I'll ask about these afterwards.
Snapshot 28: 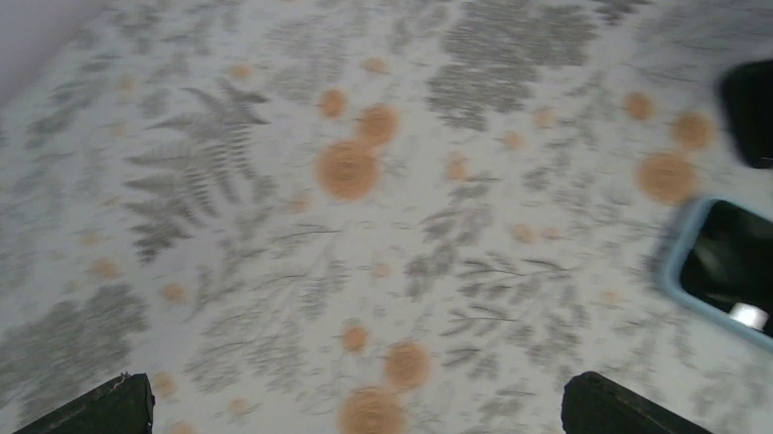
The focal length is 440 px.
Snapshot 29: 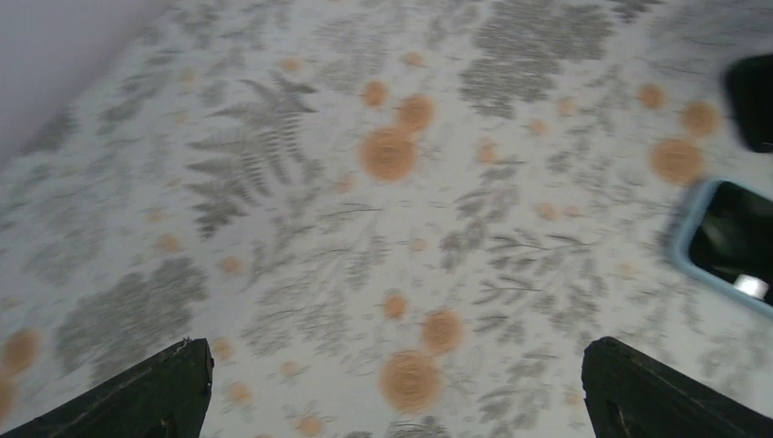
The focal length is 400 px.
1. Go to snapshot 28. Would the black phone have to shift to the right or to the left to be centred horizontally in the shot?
left
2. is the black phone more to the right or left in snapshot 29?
right
